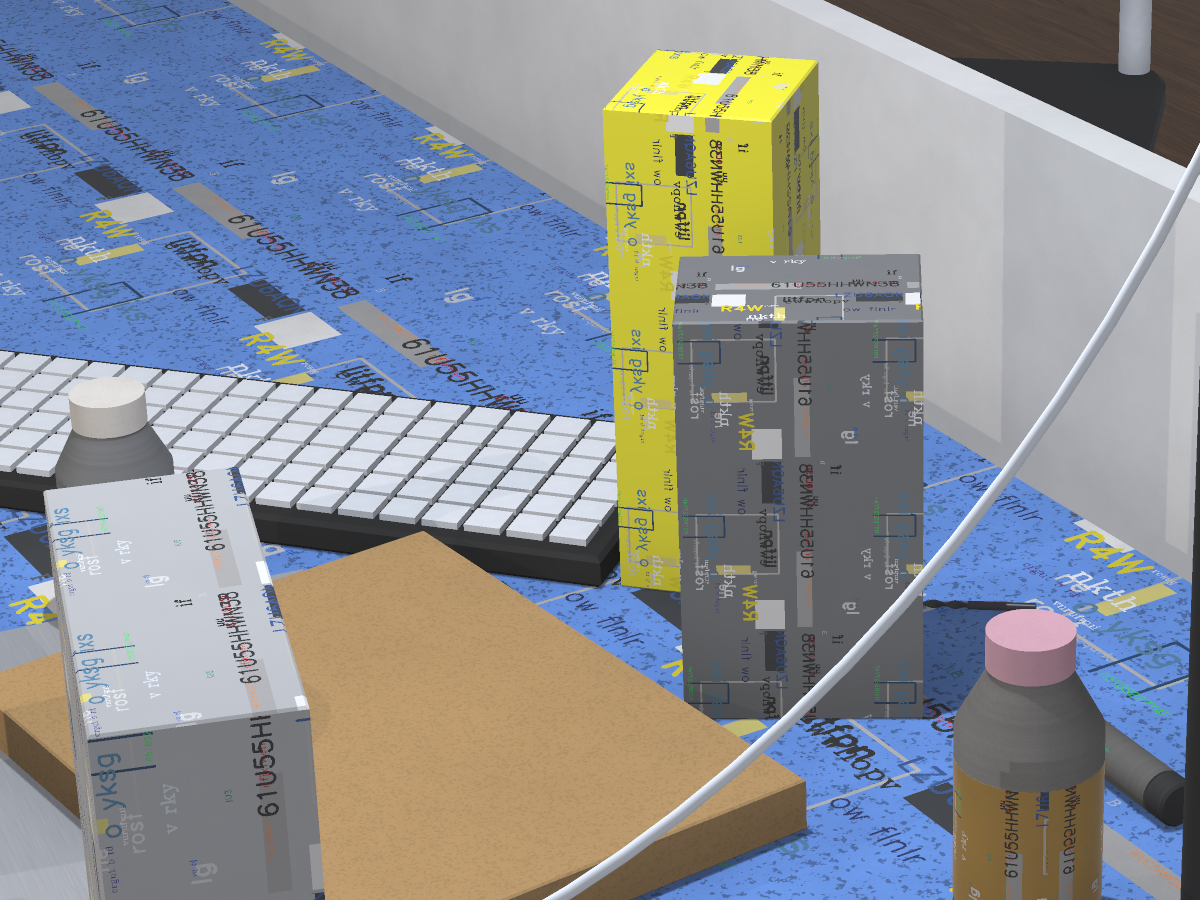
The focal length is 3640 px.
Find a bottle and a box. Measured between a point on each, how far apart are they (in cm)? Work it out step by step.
Bottle: at (1028, 769), depth ~ 119.5 cm
Box: at (799, 481), depth ~ 134.4 cm
Difference across the image ~ 11.5 cm
Depth difference = 134.4 - 119.5 = 14.9 cm
Total distance = sqrt(difference across the image**2 + depth difference**2) = sqrt(11.5**2 + 14.9**2) = 18.8 cm
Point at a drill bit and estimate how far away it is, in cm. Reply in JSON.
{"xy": [980, 605], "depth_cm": 146.0}
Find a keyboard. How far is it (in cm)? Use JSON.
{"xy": [350, 463], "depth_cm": 156.9}
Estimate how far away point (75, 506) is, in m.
1.078
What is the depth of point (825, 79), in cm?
168.6
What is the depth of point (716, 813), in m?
1.284
